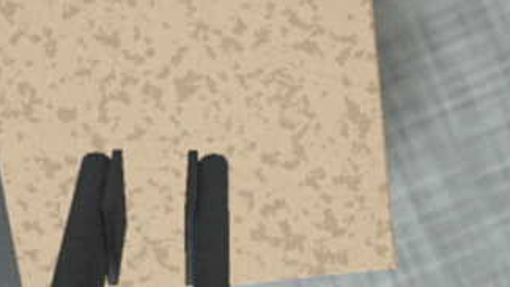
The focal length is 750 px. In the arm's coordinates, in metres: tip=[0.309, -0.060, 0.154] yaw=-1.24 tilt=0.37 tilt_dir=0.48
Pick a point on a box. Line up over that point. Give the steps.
Box: at (184, 63)
Going straight down, the gripper lands at: (188, 102)
Offset right in the image ~ -0.002 m
Offset up in the image ~ 0.010 m
Image right, in the arm's axes = (cos(yaw), sin(yaw)) = (cos(-1.24), sin(-1.24)) = (0.325, -0.946)
Image up, in the arm's axes = (-sin(yaw), cos(yaw)) = (0.946, 0.325)
Move = offset right * image right + offset up * image up = -0.002 * (0.325, -0.946) + 0.010 * (0.946, 0.325) = (0.009, 0.005) m
Goal = tip + move = (0.309, -0.060) + (0.009, 0.005) = (0.318, -0.055) m
Length of the move = sqrt(0.009**2 + 0.005**2) = 0.010 m
Lined up already (within 0.02 m)? 0.010 < 0.02, so yes
